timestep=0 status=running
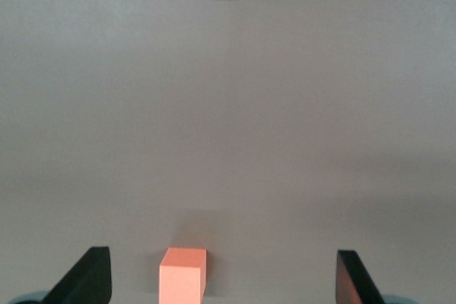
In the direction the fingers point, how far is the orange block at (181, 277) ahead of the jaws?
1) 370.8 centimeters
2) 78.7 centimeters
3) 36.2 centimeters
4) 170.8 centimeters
3
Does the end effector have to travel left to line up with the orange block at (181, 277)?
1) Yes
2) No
1
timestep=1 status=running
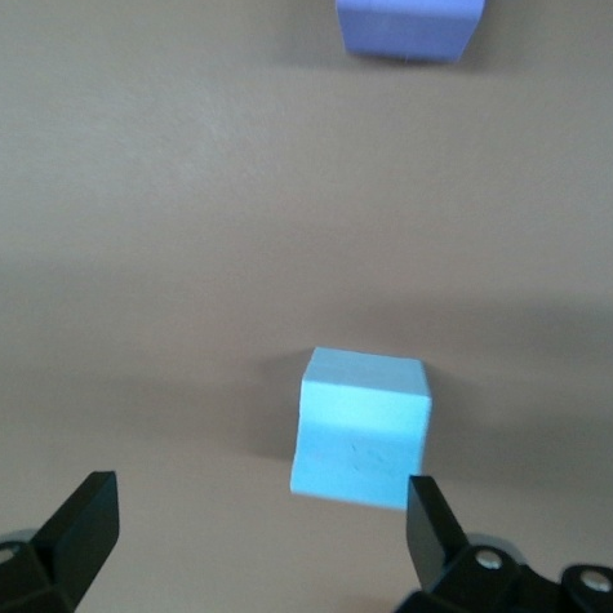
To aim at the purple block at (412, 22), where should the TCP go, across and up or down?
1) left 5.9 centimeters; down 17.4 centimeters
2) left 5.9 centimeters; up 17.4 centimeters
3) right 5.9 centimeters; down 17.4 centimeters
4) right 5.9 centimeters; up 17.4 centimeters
4
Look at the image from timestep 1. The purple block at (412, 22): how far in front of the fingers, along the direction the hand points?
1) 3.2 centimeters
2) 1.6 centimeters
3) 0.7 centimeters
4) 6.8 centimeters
4
